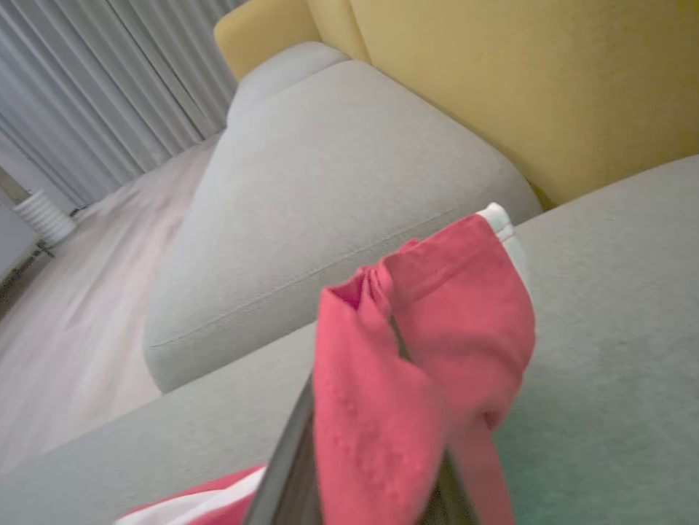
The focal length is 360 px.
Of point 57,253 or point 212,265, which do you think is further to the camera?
point 57,253

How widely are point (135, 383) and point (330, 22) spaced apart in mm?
1533

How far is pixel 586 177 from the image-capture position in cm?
40.9

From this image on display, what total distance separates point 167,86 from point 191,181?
118.6 centimetres

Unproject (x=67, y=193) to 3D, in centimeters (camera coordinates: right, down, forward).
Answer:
(-252.0, -61.3, 327.1)

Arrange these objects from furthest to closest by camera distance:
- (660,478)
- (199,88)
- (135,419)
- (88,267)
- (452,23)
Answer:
(199,88) > (88,267) > (452,23) > (135,419) > (660,478)

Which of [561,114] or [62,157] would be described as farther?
[62,157]

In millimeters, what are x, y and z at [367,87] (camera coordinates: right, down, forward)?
(40, -388, 831)

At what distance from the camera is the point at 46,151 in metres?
3.080

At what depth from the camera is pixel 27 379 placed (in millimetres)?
1311

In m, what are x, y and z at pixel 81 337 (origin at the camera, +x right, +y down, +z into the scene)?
(-1.031, 0.287, 1.367)

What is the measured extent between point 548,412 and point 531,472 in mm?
31

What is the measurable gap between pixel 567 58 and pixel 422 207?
198 millimetres

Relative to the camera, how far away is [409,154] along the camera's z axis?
1.634 feet

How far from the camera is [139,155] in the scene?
323.2cm

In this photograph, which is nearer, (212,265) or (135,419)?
(135,419)

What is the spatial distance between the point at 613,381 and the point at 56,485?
1.333 feet

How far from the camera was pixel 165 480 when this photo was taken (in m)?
0.229

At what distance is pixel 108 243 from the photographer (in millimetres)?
2153

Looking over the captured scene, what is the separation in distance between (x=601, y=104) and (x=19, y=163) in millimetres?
3957

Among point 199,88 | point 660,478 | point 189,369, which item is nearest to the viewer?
point 660,478

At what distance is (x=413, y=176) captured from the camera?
0.456 m

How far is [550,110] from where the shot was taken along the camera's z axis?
0.406 metres
